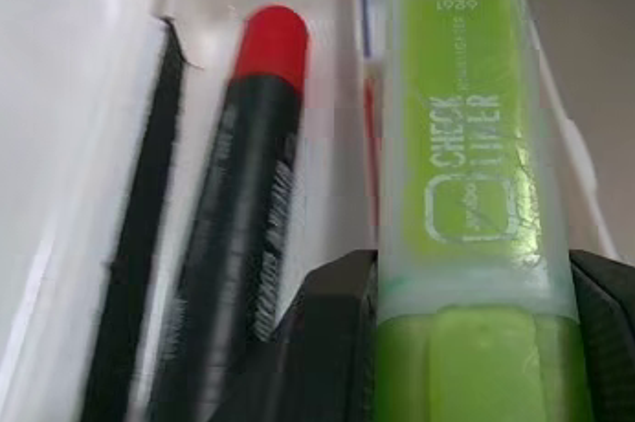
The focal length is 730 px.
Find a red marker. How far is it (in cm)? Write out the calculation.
Pixel: (228, 281)
Edge pixels: (183, 268), (277, 292)
Apparent span = sqrt((277 - 183)**2 + (292 - 268)**2) = 97 px
Real span ~ 1.8 cm
Distance from the camera = focal length * real span / apparent span = 730 * 1.8 / 97 = 13.5 cm
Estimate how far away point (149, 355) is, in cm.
13.5
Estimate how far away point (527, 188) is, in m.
0.10
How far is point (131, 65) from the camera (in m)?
0.18
